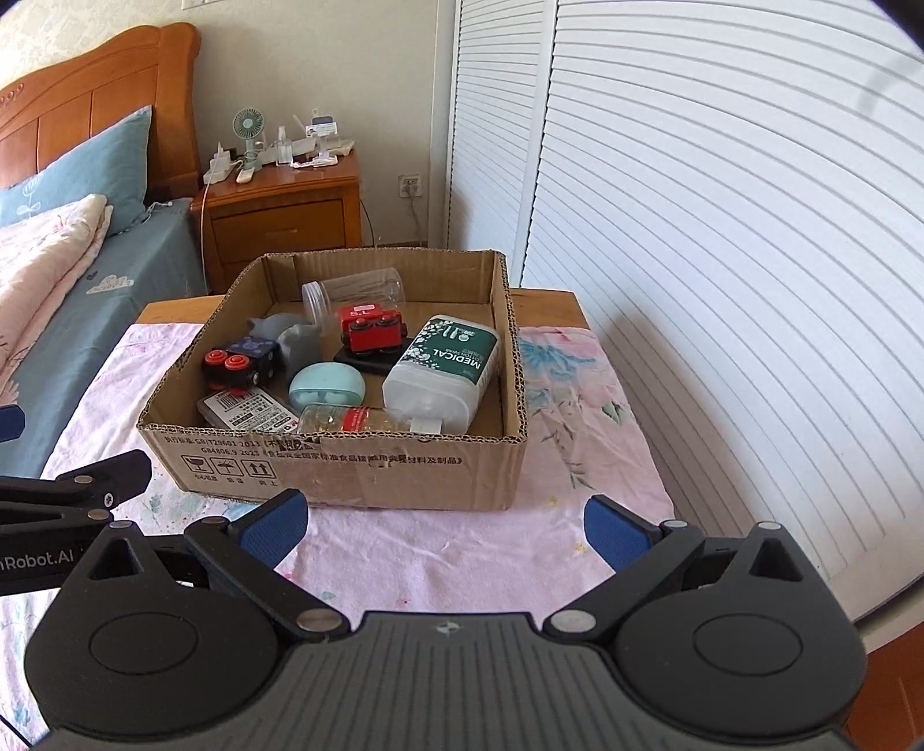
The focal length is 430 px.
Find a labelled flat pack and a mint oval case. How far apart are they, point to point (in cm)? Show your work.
Labelled flat pack: at (249, 412), depth ≈ 29.8 cm
Mint oval case: at (325, 389), depth ≈ 31.0 cm
Gap in the image plane ≈ 6.1 cm
Depth gap = 31.0 - 29.8 = 1.2 cm
Total distance = √(gap in the image plane² + depth gap²) = √(6.1² + 1.2²) = 6.2 cm
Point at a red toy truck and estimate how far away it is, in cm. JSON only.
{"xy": [369, 329], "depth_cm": 33.9}
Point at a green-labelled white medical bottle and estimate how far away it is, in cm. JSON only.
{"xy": [444, 370], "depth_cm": 29.4}
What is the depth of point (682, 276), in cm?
41.1
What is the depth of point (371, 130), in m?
1.259
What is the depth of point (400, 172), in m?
1.397
